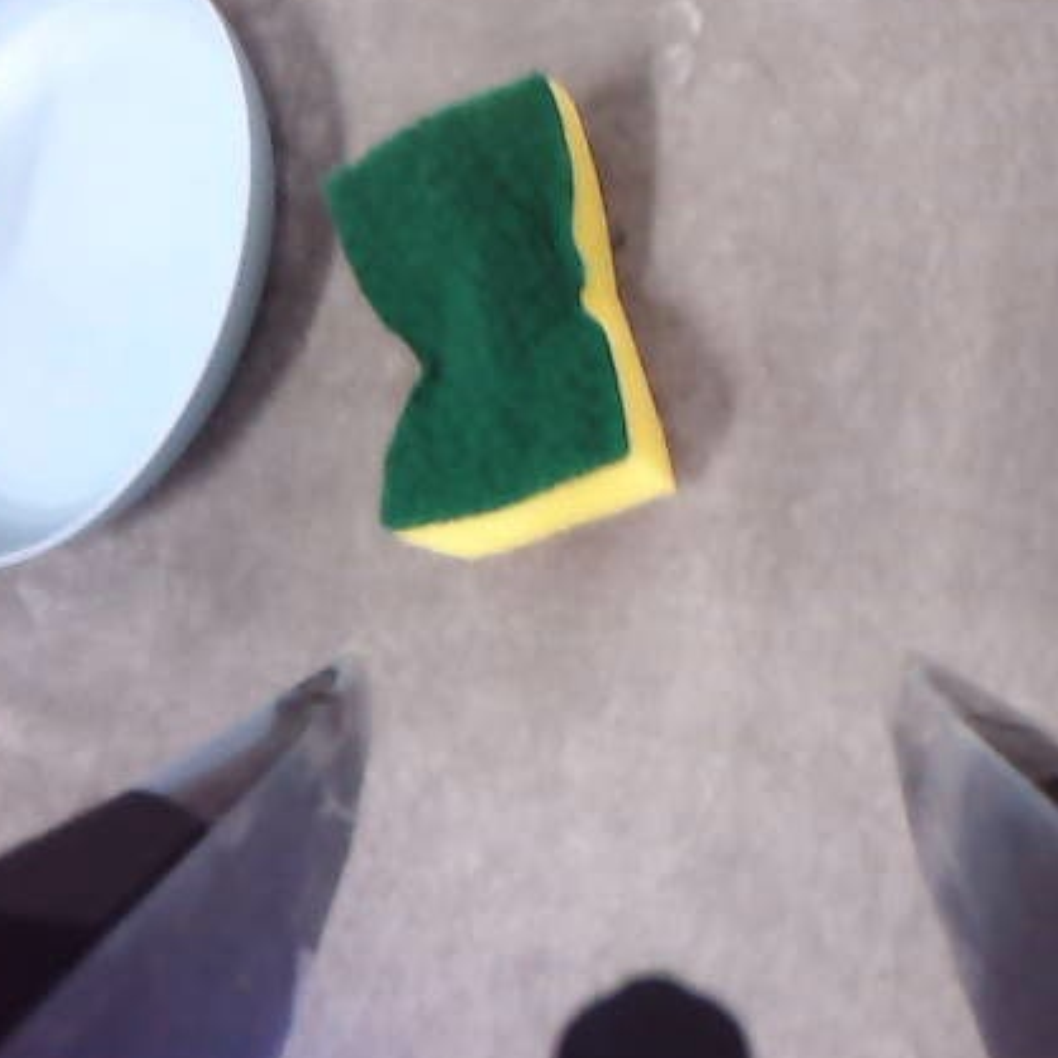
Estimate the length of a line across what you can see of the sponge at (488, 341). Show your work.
Real span ≈ 10.5 cm
Opposite edges: (430, 117), (540, 541)
Span in pixels = √((540 - 430)² + (541 - 117)²) = 438 px
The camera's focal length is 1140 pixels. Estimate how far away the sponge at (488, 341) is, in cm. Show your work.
Depth = focal length · real span / span in pixels = 1140 · 10.5 / 438 = 27.3 cm
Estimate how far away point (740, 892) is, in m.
0.251
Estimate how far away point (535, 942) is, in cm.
27.1
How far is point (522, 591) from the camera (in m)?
0.288
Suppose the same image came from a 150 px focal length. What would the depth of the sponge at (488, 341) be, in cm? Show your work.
Depth = focal length · real span / span in pixels = 150 · 10.5 / 438 = 3.6 cm
